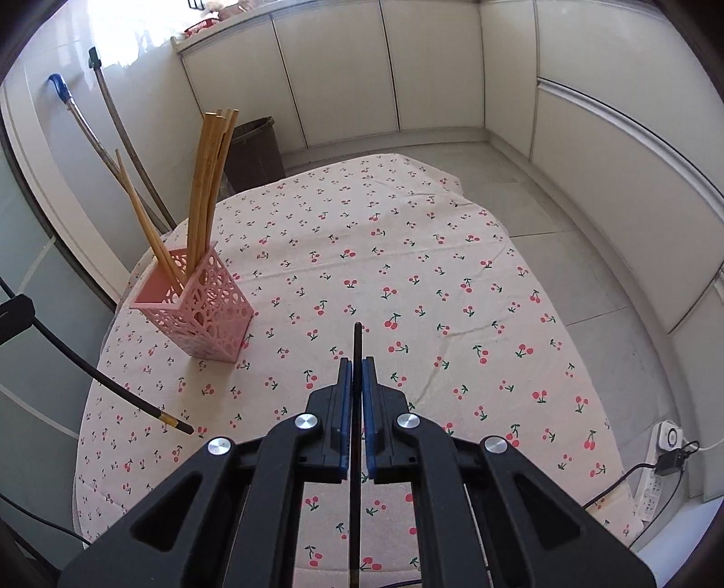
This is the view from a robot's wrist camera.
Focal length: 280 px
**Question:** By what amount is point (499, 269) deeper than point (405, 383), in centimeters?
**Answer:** 5.5

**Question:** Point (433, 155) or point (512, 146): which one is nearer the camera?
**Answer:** point (512, 146)

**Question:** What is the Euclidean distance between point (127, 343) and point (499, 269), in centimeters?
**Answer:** 50.3

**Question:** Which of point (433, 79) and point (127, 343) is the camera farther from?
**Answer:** point (433, 79)

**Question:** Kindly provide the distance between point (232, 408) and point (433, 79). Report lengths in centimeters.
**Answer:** 124.3

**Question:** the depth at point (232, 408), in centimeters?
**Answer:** 22.9

